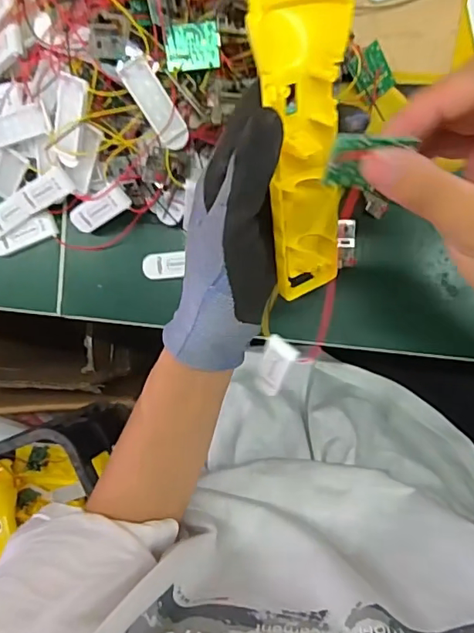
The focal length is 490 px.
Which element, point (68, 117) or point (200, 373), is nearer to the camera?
point (200, 373)

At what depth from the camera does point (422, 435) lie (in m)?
0.506

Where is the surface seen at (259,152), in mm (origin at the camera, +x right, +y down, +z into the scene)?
(11, -77, 245)

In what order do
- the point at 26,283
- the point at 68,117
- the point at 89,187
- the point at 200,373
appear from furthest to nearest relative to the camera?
the point at 26,283, the point at 89,187, the point at 68,117, the point at 200,373

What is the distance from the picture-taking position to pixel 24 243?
16.59 inches

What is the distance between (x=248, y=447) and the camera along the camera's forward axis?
48.6 cm

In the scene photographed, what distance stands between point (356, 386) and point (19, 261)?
358mm

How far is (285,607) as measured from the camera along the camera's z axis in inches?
12.40

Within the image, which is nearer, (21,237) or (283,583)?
(283,583)

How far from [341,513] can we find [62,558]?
0.224 m

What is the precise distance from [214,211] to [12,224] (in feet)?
0.767

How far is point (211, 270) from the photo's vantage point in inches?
10.35

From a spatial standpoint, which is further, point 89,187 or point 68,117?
point 89,187

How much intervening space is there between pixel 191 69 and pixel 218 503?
343 millimetres

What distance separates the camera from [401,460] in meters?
0.464

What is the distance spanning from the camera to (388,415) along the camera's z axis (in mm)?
517

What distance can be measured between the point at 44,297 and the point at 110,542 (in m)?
0.209

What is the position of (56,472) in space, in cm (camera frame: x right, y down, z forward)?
(-24.0, 21.1, 64.4)

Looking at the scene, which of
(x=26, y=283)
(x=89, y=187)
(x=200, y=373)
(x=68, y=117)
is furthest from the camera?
(x=26, y=283)

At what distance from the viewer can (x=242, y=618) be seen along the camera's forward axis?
1.000ft

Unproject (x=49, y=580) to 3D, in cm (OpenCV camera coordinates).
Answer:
(-11.9, 16.8, 29.9)

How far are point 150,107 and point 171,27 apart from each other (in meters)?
0.050

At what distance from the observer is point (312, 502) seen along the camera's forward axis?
42.0cm
